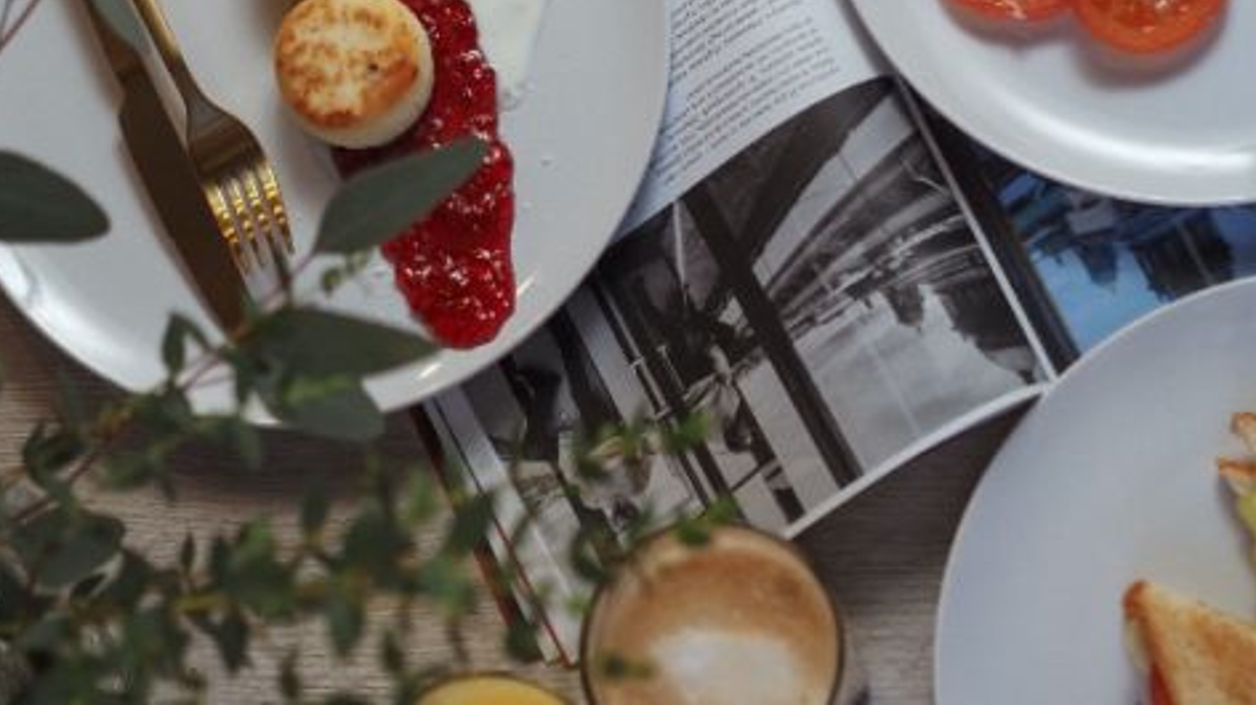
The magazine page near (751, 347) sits 1.051 metres from the camera.
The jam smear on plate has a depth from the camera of 1.039 metres.
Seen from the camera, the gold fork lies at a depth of 1.043 metres.
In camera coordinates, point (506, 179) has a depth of 1.043 metres.
